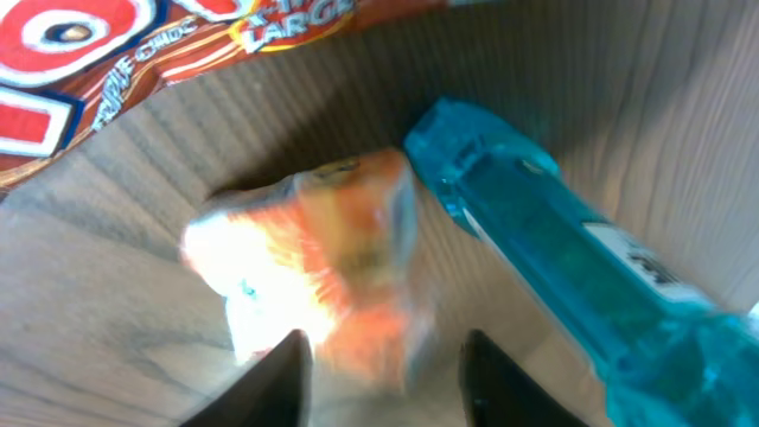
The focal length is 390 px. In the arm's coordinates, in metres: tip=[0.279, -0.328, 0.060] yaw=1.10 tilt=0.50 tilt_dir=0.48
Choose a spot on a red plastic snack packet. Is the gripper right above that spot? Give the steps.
Red plastic snack packet: at (93, 53)
Spot straight below the gripper: (340, 268)
Error right in the image ≈ -0.040 m
Error up in the image ≈ 0.061 m
Image right, in the arm's axes = (cos(yaw), sin(yaw)) = (cos(1.10), sin(1.10)) = (0.454, 0.891)
Image up, in the arm's axes = (-sin(yaw), cos(yaw)) = (-0.891, 0.454)
Move = error right * image right + error up * image up = -0.040 * (0.454, 0.891) + 0.061 * (-0.891, 0.454) = (-0.073, -0.008) m
Goal = tip + move = (0.279, -0.328) + (-0.073, -0.008) = (0.206, -0.336) m
Length of the move = sqrt((-0.073)^2 + (-0.008)^2) = 0.073 m
Lined up (within 0.02 m)? 0.073 >= 0.02, so no
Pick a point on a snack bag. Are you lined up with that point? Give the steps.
Snack bag: at (280, 229)
Spot straight below the gripper: (340, 268)
Error right in the image ≈ -0.013 m
Error up in the image ≈ 0.011 m
Image right, in the arm's axes = (cos(yaw), sin(yaw)) = (cos(1.10), sin(1.10)) = (0.454, 0.891)
Image up, in the arm's axes = (-sin(yaw), cos(yaw)) = (-0.891, 0.454)
Move = error right * image right + error up * image up = -0.013 * (0.454, 0.891) + 0.011 * (-0.891, 0.454) = (-0.016, -0.007) m
Goal = tip + move = (0.279, -0.328) + (-0.016, -0.007) = (0.263, -0.335) m
Length of the move = sqrt((-0.016)^2 + (-0.007)^2) = 0.017 m
Lined up (within 0.02 m)? 0.017 < 0.02, so yes
